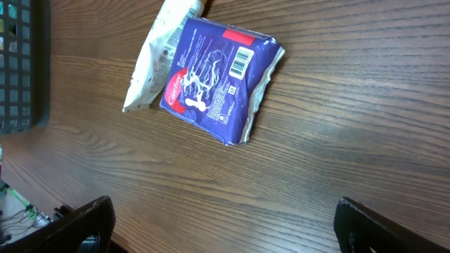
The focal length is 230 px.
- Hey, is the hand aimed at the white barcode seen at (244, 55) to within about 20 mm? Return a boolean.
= False
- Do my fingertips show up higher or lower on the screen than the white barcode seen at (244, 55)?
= Lower
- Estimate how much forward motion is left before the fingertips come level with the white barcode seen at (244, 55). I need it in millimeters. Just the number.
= 183
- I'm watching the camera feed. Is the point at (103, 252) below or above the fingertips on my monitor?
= Below
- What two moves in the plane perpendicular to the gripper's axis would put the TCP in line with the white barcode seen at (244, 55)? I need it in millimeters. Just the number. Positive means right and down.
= (22, -38)
